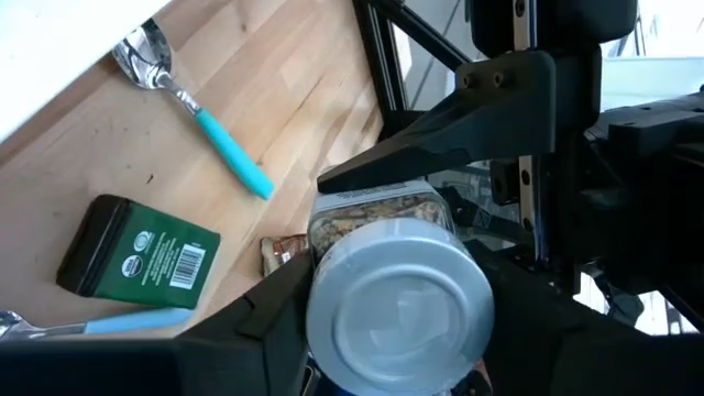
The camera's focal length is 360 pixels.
fingertips—the grey lid near 398,314 distance? No need to be exact.
3 cm
